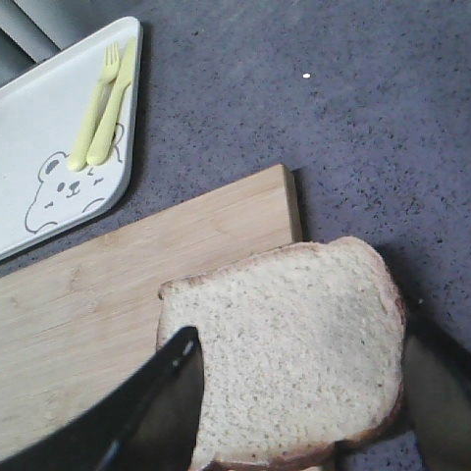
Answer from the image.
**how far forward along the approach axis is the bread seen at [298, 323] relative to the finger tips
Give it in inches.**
4.3 inches

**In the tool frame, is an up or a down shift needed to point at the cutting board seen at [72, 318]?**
down

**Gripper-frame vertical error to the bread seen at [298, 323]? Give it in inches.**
down by 2.3 inches

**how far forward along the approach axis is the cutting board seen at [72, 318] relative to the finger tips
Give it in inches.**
7.6 inches

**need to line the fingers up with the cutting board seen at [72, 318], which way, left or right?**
left

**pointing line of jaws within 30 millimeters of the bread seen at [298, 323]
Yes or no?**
no

